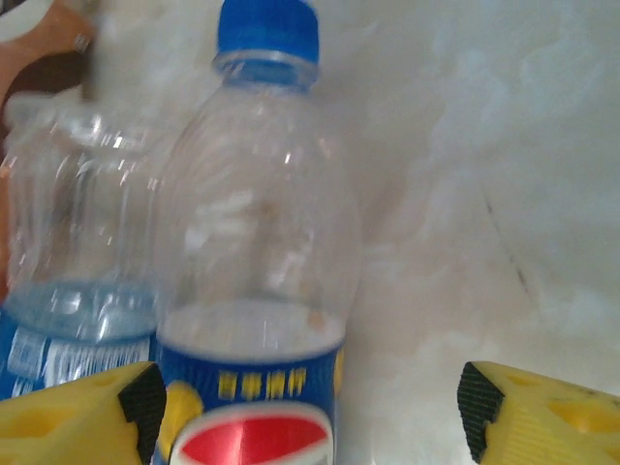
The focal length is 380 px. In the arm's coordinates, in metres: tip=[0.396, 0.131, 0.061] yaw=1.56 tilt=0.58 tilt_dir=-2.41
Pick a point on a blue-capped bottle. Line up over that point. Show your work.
Blue-capped bottle: pixel (262, 404)
Where the gripper would land: (322, 371)
Error right in the image ≈ -0.012 m
Error up in the image ≈ -0.006 m
Image right, in the arm's axes = (cos(yaw), sin(yaw)) = (cos(1.56), sin(1.56)) = (0.011, 1.000)
Image up, in the arm's axes = (-sin(yaw), cos(yaw)) = (-1.000, 0.011)
Move = error right × image right + error up × image up = -0.012 × (0.011, 1.000) + (-0.006) × (-1.000, 0.011) = (0.006, -0.012) m
Target = tip + move = (0.396, 0.131) + (0.006, -0.012) = (0.402, 0.119) m
Distance to move = √(0.006² + (-0.012)²) = 0.013 m
Lined up already (within 0.02 m)? 0.013 < 0.02, so yes
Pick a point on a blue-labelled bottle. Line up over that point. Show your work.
Blue-labelled bottle: pixel (78, 319)
Where the gripper would land: (322, 371)
Error right in the image ≈ -0.078 m
Error up in the image ≈ 0.008 m
Image right, in the arm's axes = (cos(yaw), sin(yaw)) = (cos(1.56), sin(1.56)) = (0.011, 1.000)
Image up, in the arm's axes = (-sin(yaw), cos(yaw)) = (-1.000, 0.011)
Move = error right × image right + error up × image up = -0.078 × (0.011, 1.000) + 0.008 × (-1.000, 0.011) = (-0.009, -0.078) m
Target = tip + move = (0.396, 0.131) + (-0.009, -0.078) = (0.387, 0.053) m
Distance to move = √((-0.009)² + (-0.078)²) = 0.079 m
Lined up already (within 0.02 m)? 0.079 ≥ 0.02, so no
